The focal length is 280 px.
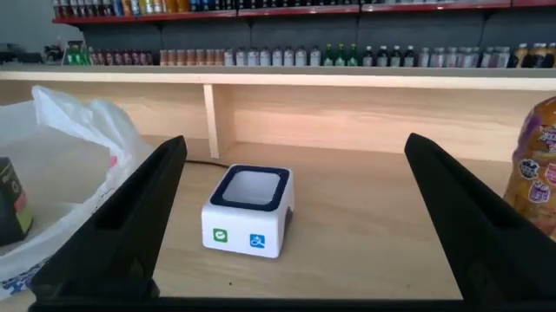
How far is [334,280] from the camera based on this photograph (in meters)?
0.307

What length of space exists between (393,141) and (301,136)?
0.611 feet

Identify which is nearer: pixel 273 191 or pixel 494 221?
pixel 494 221

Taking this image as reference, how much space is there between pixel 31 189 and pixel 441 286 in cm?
56.7

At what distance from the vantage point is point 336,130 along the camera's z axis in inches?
23.14

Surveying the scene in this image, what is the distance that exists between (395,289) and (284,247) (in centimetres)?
13.1

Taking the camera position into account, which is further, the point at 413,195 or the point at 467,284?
the point at 413,195

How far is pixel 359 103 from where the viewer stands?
552 mm

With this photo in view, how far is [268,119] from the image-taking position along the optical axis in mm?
627

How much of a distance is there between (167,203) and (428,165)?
0.320ft

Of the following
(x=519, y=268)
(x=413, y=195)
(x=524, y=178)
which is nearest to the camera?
(x=519, y=268)

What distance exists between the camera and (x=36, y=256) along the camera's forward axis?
0.932ft

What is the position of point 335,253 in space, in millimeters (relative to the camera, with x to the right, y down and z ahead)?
(72, 120, 344)

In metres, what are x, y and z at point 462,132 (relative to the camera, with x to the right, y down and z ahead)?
(0.354, -0.045, 0.534)

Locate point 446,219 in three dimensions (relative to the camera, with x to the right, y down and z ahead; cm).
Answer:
(5.7, 2.1, 9.3)

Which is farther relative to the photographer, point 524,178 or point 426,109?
point 426,109

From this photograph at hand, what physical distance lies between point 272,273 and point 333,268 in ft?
0.229

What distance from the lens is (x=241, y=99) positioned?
63.0 cm

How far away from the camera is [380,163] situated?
0.556m

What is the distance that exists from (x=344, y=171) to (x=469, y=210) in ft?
1.502

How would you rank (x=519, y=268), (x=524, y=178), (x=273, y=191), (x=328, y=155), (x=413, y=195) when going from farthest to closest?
(x=328, y=155) → (x=413, y=195) → (x=273, y=191) → (x=524, y=178) → (x=519, y=268)

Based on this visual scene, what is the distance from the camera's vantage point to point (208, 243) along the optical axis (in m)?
0.340

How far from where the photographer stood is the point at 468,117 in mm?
517
